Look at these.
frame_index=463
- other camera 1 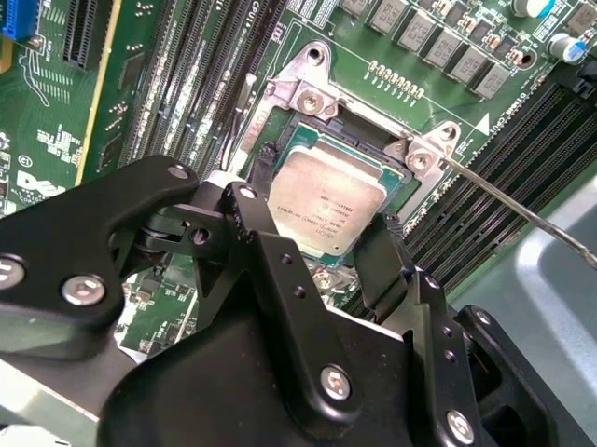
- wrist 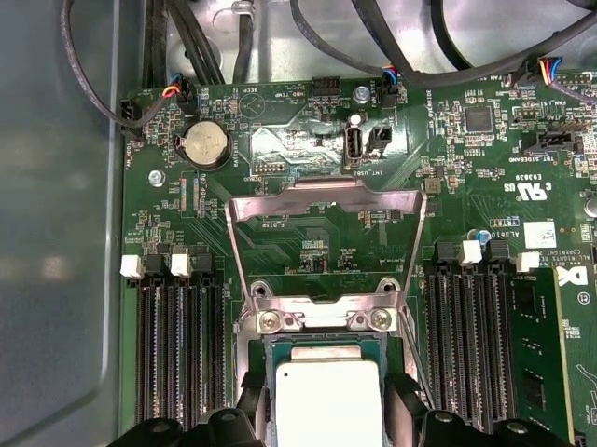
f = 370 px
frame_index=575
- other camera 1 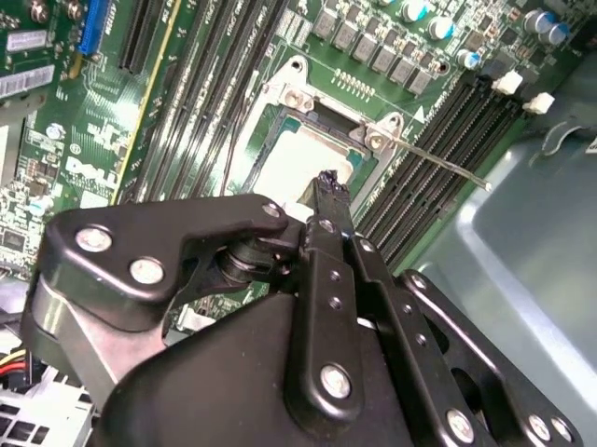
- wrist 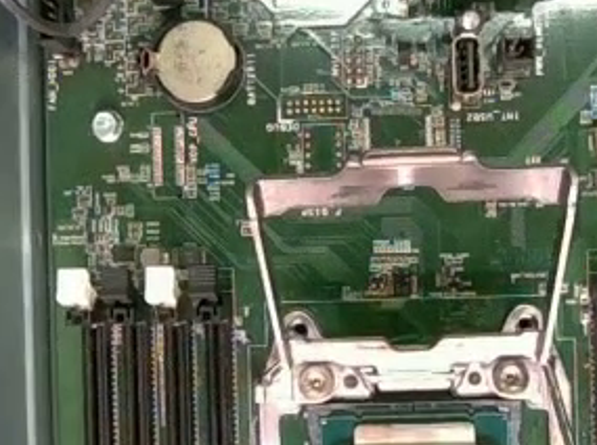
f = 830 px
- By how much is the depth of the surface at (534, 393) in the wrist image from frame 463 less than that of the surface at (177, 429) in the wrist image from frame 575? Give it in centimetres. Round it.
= 7
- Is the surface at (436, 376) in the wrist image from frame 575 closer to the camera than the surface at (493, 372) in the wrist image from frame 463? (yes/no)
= No
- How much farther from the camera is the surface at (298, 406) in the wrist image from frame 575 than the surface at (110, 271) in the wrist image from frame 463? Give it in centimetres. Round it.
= 4
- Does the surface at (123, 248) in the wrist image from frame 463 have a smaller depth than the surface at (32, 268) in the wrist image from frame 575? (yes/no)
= Yes
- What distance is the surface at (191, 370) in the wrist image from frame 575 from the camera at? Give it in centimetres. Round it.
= 21
